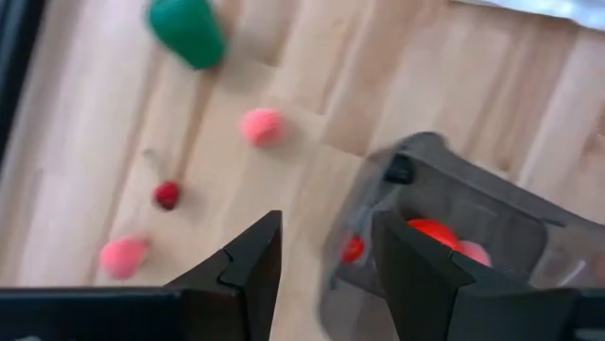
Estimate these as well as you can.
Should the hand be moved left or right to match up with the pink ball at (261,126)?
Left

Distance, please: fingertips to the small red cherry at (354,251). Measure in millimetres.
142 millimetres

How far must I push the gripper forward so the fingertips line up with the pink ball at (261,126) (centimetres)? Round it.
13 centimetres

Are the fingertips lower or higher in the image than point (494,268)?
Higher

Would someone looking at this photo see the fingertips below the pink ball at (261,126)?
Yes

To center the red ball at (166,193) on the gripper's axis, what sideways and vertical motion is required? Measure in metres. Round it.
Left by 0.12 metres / down by 0.04 metres

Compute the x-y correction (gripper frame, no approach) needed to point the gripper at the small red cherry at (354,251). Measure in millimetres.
Right by 28 millimetres / down by 85 millimetres

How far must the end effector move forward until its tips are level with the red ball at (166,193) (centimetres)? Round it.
12 centimetres

